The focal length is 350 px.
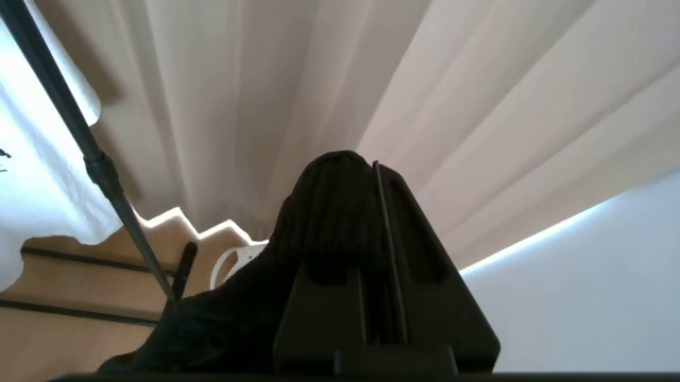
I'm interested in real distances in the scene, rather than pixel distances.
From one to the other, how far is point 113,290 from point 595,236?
140.8cm

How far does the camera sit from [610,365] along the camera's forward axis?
773 mm

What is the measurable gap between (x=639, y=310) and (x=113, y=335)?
4.546 feet

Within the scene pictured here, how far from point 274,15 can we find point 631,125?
0.666 metres

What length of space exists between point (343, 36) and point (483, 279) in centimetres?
102.6

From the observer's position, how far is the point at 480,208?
37.22 inches

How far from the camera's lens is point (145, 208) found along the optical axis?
44.31 inches

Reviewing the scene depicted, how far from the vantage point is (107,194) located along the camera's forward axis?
50.3 centimetres

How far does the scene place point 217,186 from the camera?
3.338 feet

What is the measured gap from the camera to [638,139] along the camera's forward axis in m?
0.662

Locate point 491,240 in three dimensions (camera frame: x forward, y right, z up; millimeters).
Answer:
(1108, 490, -153)

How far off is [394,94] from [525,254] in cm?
75.1

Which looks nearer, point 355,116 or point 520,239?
point 355,116

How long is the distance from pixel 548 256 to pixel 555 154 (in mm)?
403

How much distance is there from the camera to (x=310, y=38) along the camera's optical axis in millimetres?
560

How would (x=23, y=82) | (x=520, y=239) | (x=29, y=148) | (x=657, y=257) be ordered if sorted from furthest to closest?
(x=520, y=239) → (x=657, y=257) → (x=29, y=148) → (x=23, y=82)

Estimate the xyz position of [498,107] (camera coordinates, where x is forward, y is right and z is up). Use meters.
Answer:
(0.631, 0.293, 0.155)

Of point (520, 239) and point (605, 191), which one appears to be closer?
point (605, 191)

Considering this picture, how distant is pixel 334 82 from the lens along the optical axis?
0.638 metres

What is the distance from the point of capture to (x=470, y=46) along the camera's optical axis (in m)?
0.533

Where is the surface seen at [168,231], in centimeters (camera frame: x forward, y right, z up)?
(124.7, -61.3, -14.2)

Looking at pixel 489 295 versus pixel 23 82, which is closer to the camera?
pixel 23 82

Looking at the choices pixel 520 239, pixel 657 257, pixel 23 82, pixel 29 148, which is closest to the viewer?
pixel 23 82
